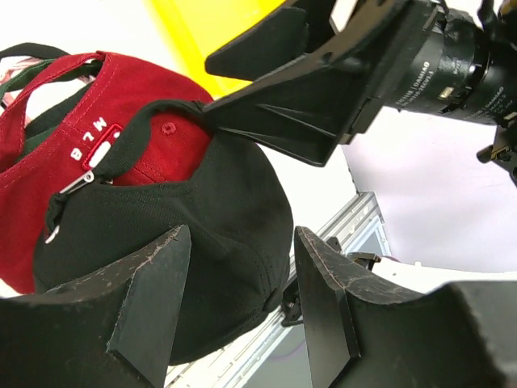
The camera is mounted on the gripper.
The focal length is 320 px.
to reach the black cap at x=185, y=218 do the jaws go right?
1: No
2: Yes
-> 1: No
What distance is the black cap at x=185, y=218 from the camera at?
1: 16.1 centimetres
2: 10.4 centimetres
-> 1: 16.1 centimetres
